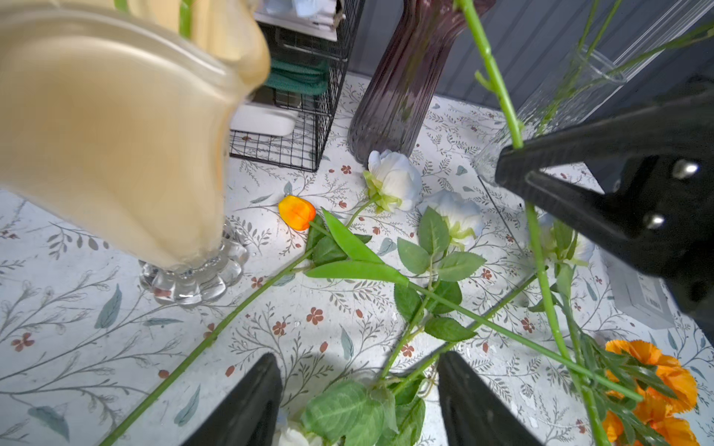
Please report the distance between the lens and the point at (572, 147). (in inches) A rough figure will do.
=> That's 5 inches.
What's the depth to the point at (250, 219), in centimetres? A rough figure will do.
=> It's 29 centimetres away.
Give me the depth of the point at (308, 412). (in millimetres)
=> About 175 millimetres.
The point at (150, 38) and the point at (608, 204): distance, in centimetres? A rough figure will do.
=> Roughly 19 centimetres in a straight line.
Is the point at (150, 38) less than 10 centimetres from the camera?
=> yep
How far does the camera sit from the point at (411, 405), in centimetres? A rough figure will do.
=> I'd estimate 23 centimetres.
